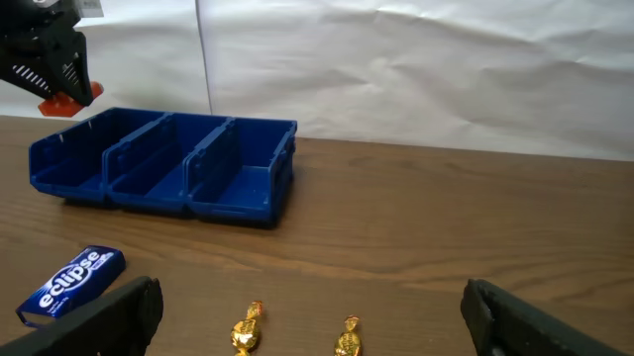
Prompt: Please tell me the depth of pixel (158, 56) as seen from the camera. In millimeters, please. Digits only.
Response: 575

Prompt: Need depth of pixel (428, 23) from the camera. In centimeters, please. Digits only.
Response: 50

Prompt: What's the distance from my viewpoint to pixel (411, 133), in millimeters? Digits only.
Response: 590

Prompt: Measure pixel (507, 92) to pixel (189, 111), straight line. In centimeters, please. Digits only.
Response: 57

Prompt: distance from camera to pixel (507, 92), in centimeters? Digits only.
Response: 53

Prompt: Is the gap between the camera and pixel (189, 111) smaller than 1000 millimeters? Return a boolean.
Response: true

